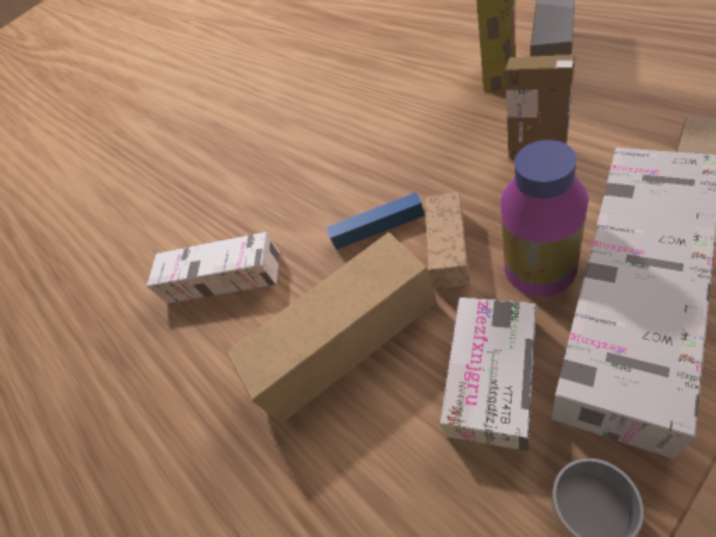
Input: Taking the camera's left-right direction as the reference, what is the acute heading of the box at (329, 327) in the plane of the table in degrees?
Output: 34°.
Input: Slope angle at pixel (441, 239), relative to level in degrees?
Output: 0°.
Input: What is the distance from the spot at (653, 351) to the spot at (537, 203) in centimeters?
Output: 9.3 cm.
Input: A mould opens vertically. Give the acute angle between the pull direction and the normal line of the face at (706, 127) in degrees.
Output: 0°.
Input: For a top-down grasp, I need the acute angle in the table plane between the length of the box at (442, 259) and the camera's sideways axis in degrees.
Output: 87°.
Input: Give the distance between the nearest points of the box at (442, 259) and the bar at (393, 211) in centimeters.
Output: 0.4 cm.
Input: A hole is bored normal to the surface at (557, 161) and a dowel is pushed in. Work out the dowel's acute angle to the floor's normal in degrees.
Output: 0°.
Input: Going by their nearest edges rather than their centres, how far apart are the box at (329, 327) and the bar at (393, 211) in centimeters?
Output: 4.0 cm.
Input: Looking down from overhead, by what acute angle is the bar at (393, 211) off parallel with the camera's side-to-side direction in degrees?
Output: 14°.
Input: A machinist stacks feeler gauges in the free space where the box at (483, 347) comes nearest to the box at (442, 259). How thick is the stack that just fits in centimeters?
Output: 2.3 cm.
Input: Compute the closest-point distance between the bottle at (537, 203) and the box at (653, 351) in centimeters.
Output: 0.6 cm.
